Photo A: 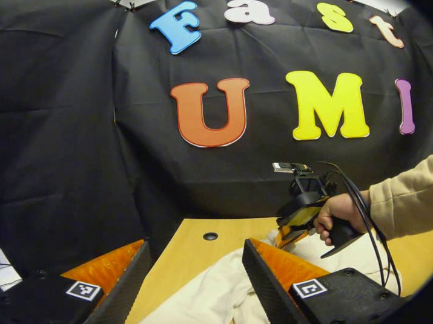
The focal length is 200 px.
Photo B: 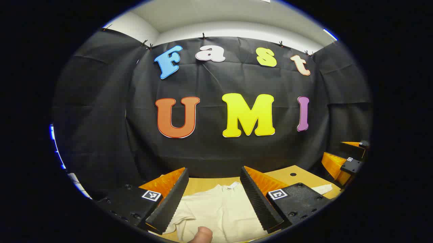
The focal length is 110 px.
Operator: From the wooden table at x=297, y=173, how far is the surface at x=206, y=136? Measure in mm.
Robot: 748 mm
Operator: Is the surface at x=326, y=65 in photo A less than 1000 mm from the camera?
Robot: Yes
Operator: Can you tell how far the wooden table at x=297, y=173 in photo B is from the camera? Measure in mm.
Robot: 549 mm
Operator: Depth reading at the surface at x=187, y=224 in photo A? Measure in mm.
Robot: 739 mm
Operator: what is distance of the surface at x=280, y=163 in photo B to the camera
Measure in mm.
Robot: 647 mm
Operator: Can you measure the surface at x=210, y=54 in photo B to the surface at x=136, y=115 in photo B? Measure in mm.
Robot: 724 mm
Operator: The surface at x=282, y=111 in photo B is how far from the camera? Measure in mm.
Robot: 632 mm
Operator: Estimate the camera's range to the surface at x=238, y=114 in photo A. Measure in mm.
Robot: 689 mm
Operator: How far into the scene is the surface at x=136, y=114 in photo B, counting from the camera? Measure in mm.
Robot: 605 mm
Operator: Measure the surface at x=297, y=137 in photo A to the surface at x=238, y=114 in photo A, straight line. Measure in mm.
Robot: 235 mm
